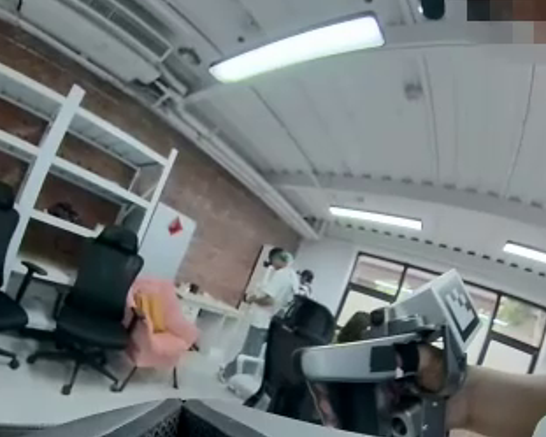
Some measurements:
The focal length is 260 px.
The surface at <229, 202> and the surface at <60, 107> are 262 centimeters apart.
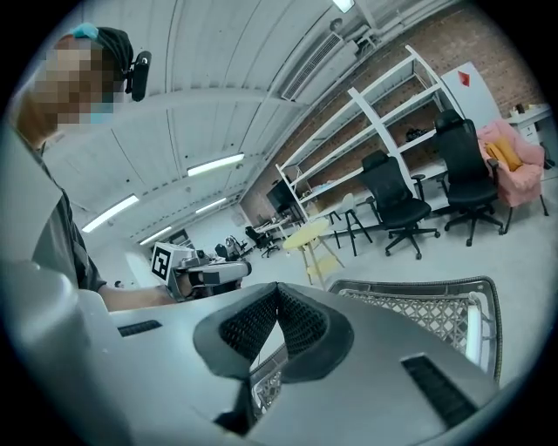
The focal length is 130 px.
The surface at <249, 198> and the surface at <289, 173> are 278 centimeters apart.
